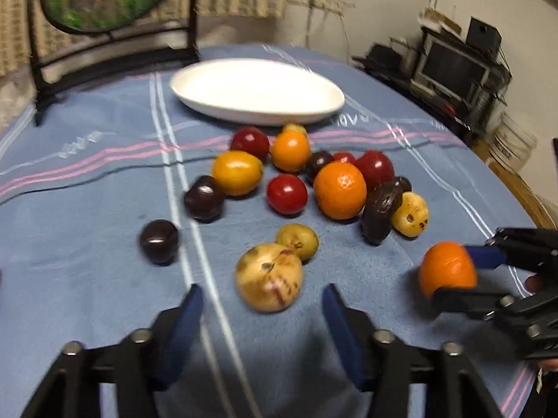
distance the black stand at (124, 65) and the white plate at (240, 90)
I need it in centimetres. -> 26.8 centimetres.
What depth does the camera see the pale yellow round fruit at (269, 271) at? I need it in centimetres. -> 13.1 centimetres.
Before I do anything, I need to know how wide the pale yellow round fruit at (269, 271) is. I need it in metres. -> 0.037 metres.
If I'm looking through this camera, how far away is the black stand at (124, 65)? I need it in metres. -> 0.367 metres.
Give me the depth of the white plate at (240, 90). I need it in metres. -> 0.351 metres.
